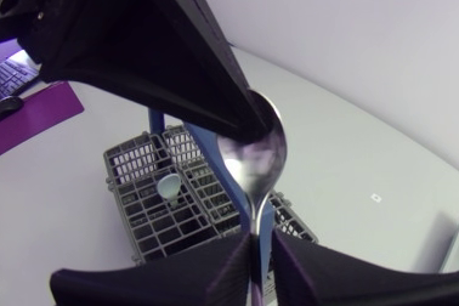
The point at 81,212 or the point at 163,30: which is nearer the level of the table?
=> the point at 81,212
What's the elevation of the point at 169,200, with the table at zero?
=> 12.3 centimetres
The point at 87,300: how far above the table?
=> 28.0 centimetres
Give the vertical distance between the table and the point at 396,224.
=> 0.0 centimetres
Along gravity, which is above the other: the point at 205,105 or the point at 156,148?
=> the point at 205,105
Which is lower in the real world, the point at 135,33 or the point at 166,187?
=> the point at 166,187
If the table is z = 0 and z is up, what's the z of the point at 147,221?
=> 11.9 centimetres
